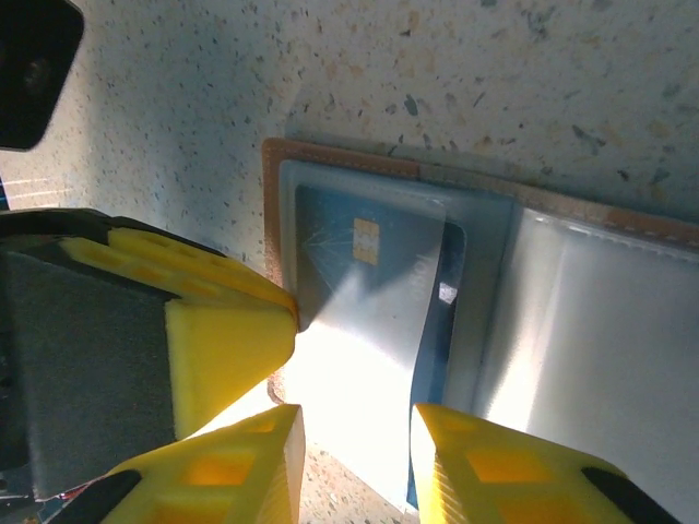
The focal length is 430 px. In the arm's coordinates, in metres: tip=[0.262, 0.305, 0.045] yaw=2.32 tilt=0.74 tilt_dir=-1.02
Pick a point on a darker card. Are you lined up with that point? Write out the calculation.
Darker card: pixel (446, 317)
Spot straight below the gripper: (432, 368)
Offset right in the picture ≈ 0.004 m
Offset up in the picture ≈ 0.016 m
Picture right, in the arm's axes = (cos(yaw), sin(yaw)) = (cos(2.32), sin(2.32)) = (-0.681, 0.732)
Picture up, in the arm's axes = (-sin(yaw), cos(yaw)) = (-0.732, -0.681)
Move = offset right × picture right + offset up × picture up = 0.004 × (-0.681, 0.732) + 0.016 × (-0.732, -0.681) = (-0.014, -0.008) m
Target = tip + move = (0.262, 0.305) + (-0.014, -0.008) = (0.248, 0.297) m
Distance to move = √((-0.014)² + (-0.008)²) = 0.016 m
Lined up (within 0.02 m)? 0.016 < 0.02, so yes
